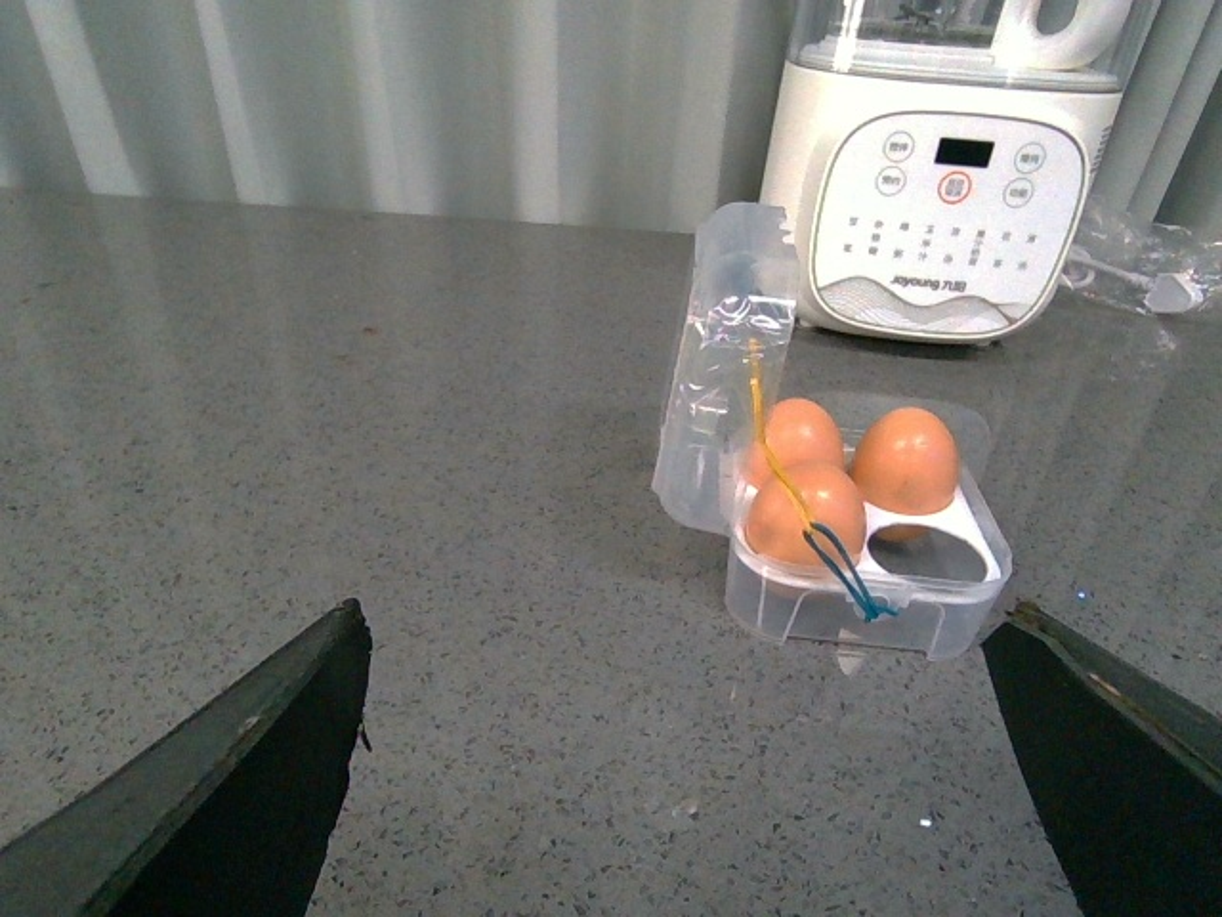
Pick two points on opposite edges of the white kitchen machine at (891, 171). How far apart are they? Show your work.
Physical size ≈ 19.7 cm
Opposite edges: (766, 171), (1093, 171)
Apparent size = 1093 − 766 = 327 px
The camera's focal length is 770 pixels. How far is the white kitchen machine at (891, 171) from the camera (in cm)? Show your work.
Depth = focal length × physical size ÷ apparent size = 770 × 19.7 ÷ 327 = 46.4 cm
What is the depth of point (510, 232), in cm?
74.4
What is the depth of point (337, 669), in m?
0.088
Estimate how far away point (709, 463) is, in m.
0.276
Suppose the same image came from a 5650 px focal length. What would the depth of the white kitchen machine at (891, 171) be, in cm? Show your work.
Depth = focal length × physical size ÷ apparent size = 5650 × 19.7 ÷ 327 = 340.4 cm
